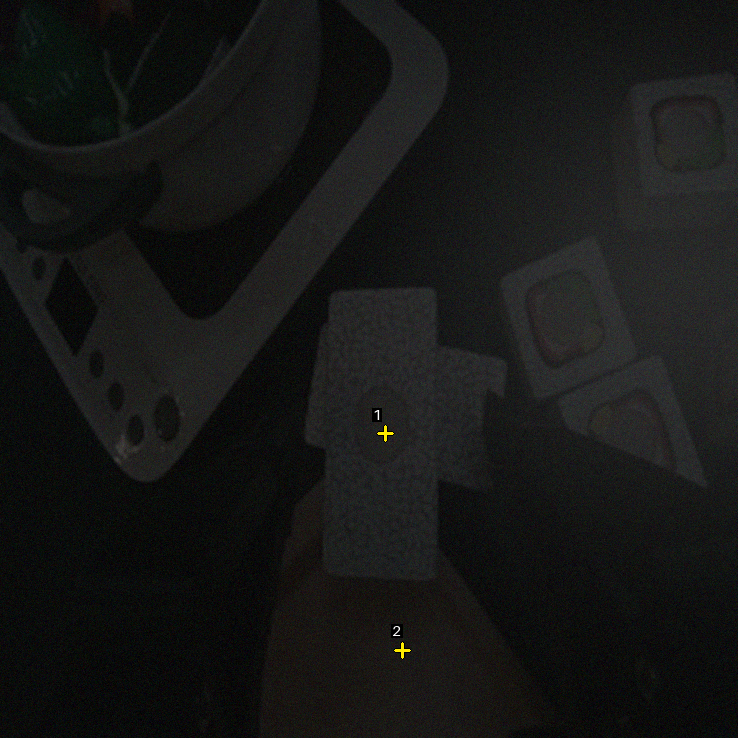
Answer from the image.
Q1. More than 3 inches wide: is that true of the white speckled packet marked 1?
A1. No.

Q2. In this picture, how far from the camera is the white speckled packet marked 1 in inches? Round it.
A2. 6 inches.

